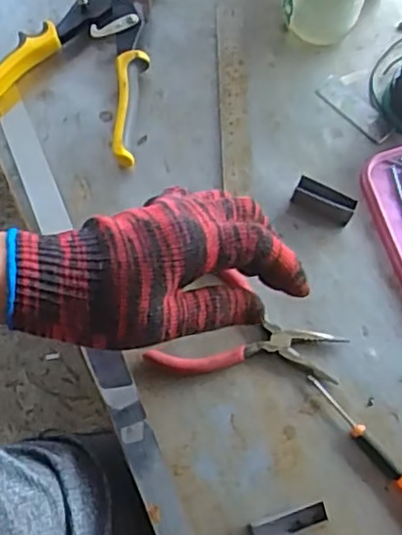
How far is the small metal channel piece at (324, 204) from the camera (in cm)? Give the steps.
Endpoints: (295, 187), (353, 215)
Physical size ~ 5.4 cm
Size in the image = sqrt((353 - 295)**2 + (215 - 187)**2) = 64 px
Focal length ~ 650 px
Distance from the camera = focal length * physical size / size in the image = 650 * 5.4 / 64 = 54.8 cm
